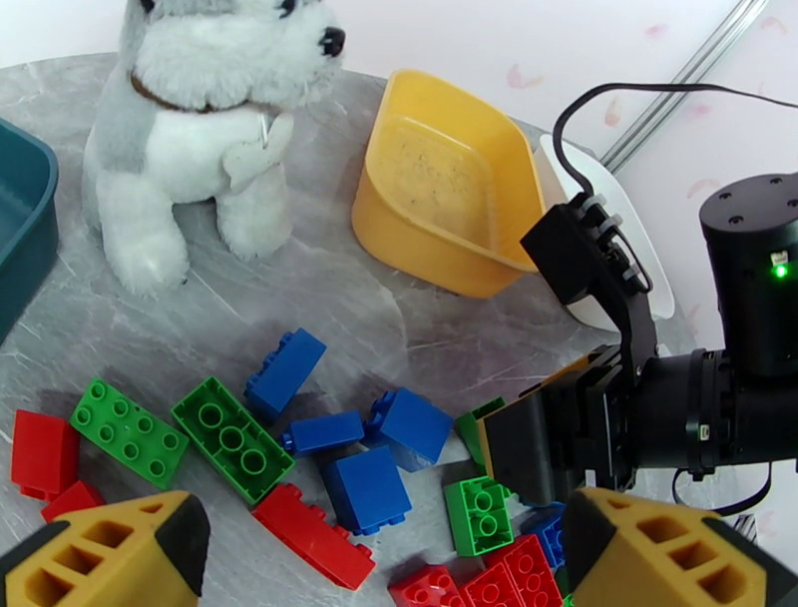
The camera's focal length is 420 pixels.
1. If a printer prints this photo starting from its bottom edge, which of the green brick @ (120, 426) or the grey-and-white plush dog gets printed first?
The green brick.
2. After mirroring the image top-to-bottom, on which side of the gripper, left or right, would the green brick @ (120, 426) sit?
Left.
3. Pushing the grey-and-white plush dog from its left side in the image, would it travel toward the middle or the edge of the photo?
The middle.
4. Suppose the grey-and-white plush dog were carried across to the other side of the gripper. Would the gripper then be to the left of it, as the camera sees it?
Yes.
